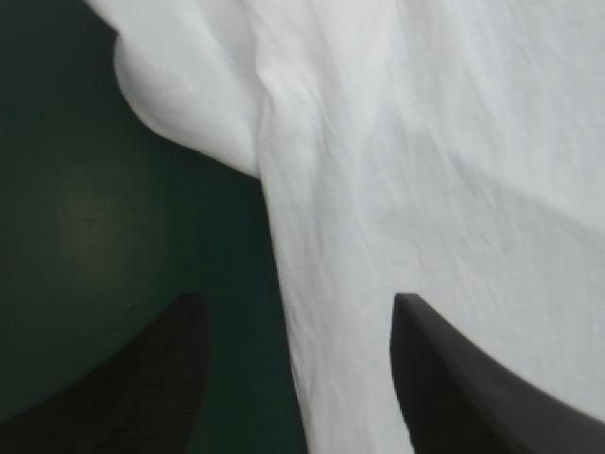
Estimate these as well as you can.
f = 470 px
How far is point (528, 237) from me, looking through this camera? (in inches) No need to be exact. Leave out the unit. 8
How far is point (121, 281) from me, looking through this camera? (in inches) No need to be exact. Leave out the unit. 8
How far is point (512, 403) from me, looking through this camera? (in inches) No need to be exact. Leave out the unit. 3
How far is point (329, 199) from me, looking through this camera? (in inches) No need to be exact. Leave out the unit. 8
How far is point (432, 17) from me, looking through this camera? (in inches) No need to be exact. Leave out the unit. 7
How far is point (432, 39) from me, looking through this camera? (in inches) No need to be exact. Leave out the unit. 8
